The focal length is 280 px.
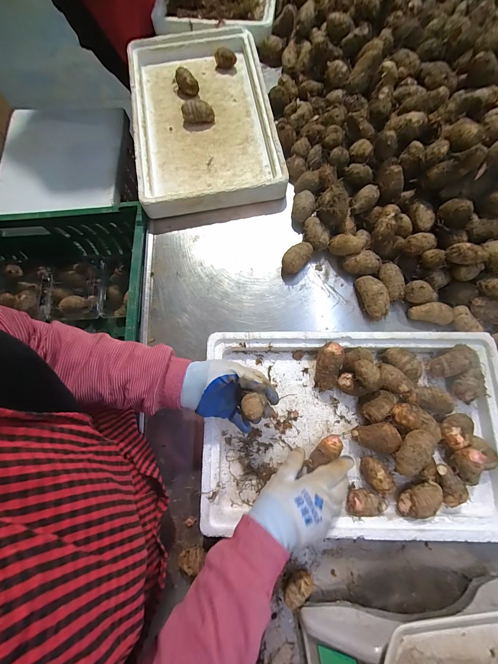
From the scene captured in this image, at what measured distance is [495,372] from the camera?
1.441ft

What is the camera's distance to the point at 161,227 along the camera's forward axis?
59.5 centimetres

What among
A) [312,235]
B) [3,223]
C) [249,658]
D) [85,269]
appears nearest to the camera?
[249,658]

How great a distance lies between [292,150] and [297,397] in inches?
20.00

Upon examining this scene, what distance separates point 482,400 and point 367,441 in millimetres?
212

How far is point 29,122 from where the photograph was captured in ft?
3.161

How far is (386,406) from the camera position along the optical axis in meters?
0.419

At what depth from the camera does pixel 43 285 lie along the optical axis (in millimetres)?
746

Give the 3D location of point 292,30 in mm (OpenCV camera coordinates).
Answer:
(104, -719, 670)

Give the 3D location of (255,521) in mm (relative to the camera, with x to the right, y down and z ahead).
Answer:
(8, 226, 326)

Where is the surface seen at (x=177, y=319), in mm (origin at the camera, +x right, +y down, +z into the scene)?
(-138, -23, 529)

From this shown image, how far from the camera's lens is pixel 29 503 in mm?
173

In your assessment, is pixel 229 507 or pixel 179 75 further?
pixel 179 75

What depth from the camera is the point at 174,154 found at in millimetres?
627

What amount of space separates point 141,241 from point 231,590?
0.580 meters

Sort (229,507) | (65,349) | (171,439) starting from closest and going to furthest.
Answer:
(65,349) → (229,507) → (171,439)

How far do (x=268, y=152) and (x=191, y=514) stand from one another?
0.708m

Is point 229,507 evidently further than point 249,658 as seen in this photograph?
Yes

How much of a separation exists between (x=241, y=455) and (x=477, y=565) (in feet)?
1.282

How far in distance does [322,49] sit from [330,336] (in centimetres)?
64.0

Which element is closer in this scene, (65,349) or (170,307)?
(65,349)

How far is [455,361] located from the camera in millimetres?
434

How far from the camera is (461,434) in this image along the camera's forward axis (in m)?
0.412
